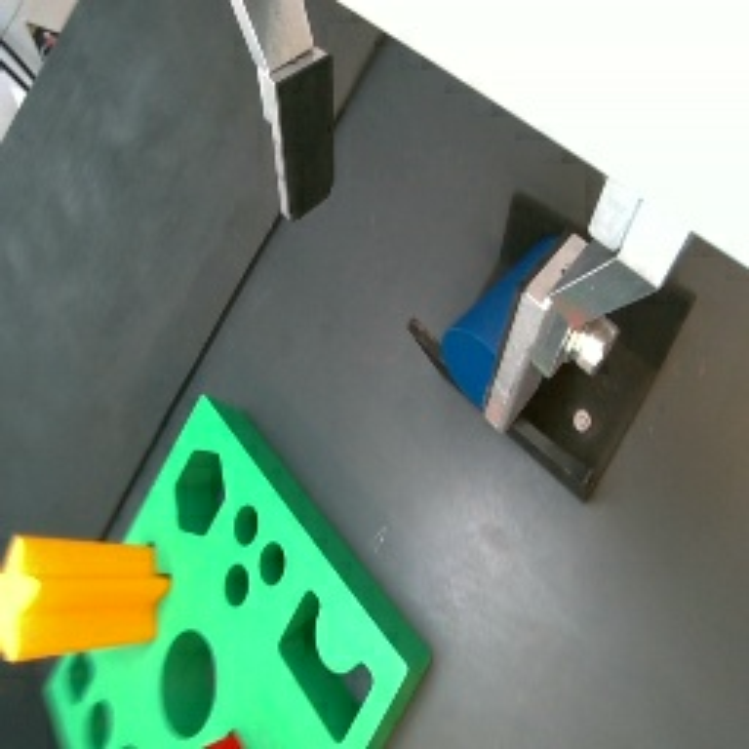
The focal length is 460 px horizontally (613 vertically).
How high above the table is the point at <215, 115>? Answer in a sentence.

Its height is 2.8 inches.

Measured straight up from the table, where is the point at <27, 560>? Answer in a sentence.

Its height is 5.7 inches.

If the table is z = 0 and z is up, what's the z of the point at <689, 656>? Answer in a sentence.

It's 0.0 inches up.

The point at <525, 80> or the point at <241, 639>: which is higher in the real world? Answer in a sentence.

The point at <525, 80> is higher.

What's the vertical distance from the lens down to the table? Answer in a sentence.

The camera is at 12.7 inches.

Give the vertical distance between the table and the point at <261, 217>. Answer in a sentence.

Its height is 0.6 inches.

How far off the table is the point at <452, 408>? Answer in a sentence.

It's 0.0 inches up.

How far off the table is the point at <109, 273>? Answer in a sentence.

It's 3.1 inches up.

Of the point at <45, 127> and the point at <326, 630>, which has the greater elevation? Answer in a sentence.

It's the point at <45, 127>.

